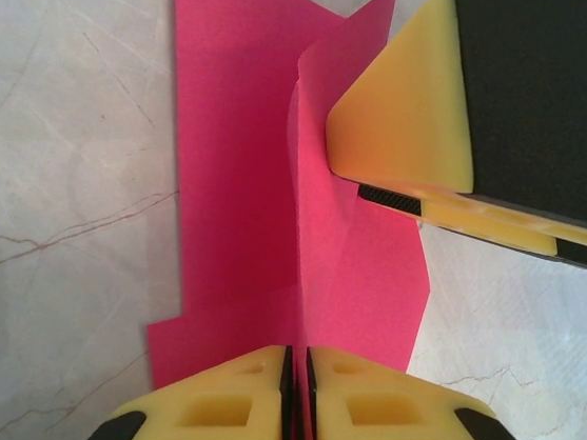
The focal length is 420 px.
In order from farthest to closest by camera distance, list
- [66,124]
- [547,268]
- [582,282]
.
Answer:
[582,282], [547,268], [66,124]

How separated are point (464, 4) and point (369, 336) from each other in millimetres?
93

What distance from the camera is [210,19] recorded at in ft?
0.344

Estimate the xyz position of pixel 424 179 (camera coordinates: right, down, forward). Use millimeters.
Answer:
(22, -7, 70)

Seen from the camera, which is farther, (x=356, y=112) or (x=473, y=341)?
(x=473, y=341)

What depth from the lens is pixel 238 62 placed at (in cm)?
10.9

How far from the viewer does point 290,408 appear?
76 mm

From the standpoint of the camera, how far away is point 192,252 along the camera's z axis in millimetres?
93

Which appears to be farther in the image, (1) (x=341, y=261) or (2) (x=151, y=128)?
(1) (x=341, y=261)

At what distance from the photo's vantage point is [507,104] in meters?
0.062

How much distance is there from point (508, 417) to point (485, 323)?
0.043m

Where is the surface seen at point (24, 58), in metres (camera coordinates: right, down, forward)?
(-0.050, -0.030, 0.076)

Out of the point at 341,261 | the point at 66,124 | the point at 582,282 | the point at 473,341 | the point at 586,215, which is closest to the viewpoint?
the point at 586,215

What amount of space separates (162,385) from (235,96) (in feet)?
0.231

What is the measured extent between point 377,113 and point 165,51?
0.053m

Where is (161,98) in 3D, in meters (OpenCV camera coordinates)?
(-0.030, -0.028, 0.094)

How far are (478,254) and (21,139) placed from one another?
0.178 meters

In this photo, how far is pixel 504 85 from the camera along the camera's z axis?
0.062 meters

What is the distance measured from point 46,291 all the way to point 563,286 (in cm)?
28.7

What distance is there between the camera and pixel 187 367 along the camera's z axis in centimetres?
8.8

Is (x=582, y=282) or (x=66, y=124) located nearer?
(x=66, y=124)

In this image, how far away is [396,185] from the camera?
0.258ft

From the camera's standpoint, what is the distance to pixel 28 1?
78 mm
